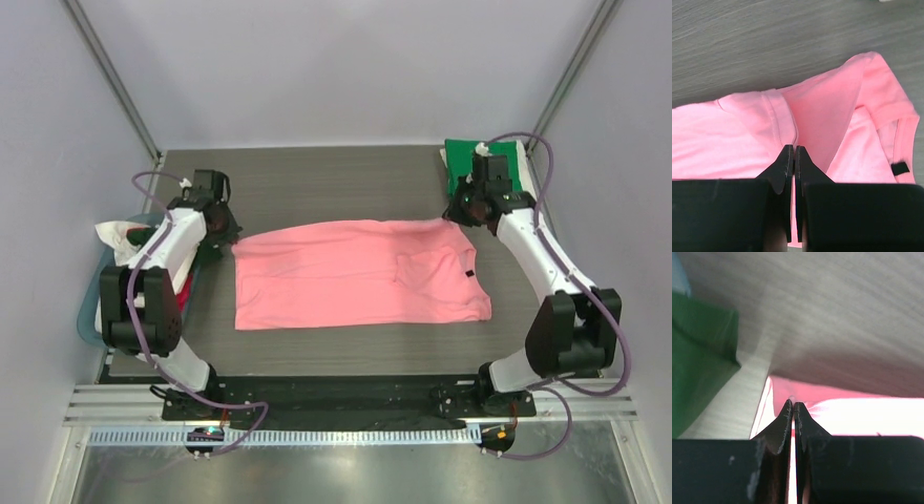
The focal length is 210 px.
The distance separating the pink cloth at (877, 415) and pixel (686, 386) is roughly 22.2 centimeters.
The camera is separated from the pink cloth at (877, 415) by 26.3 centimeters.
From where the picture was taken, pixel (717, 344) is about 13.5 centimeters away.
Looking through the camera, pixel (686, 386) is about 13.1 centimeters away.
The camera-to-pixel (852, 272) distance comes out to 19.7 centimeters.
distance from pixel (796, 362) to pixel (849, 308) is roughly 7.8 centimeters
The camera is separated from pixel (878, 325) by 22.1 centimeters.
